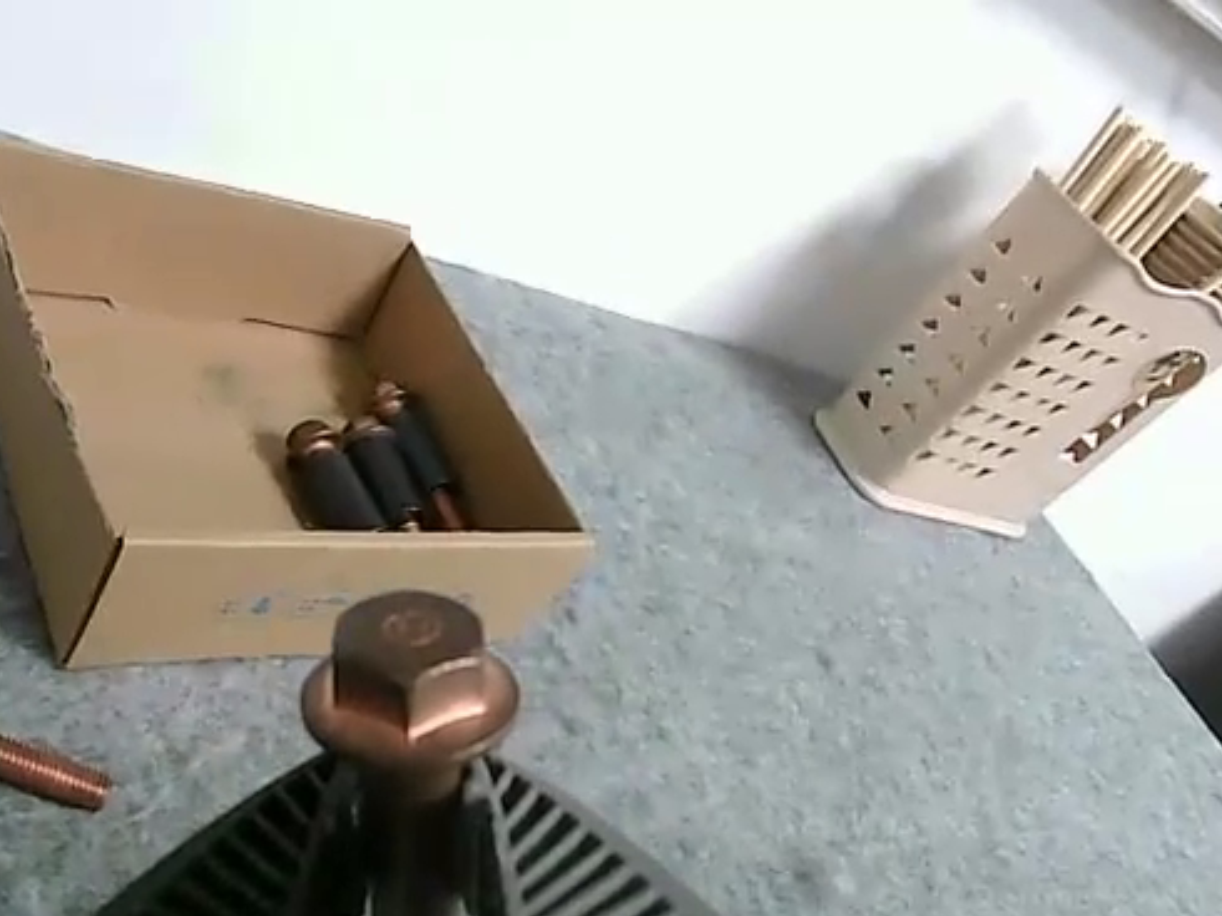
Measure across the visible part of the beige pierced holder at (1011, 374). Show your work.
Real size ≈ 15.9 cm
Edges: (910, 512), (1139, 259)
Size in pixels = √((1139 - 910)² + (512 - 259)²) = 341 px
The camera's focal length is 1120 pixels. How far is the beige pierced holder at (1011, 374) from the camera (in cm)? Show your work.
Depth = focal length × real size / size in pixels = 1120 × 15.9 / 341 = 52.2 cm
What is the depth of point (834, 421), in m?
0.613
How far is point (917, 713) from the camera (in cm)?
47.1
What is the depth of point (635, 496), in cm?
47.4
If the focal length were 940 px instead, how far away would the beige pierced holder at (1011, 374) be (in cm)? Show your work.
Depth = focal length × real size / size in pixels = 940 × 15.9 / 341 = 43.8 cm
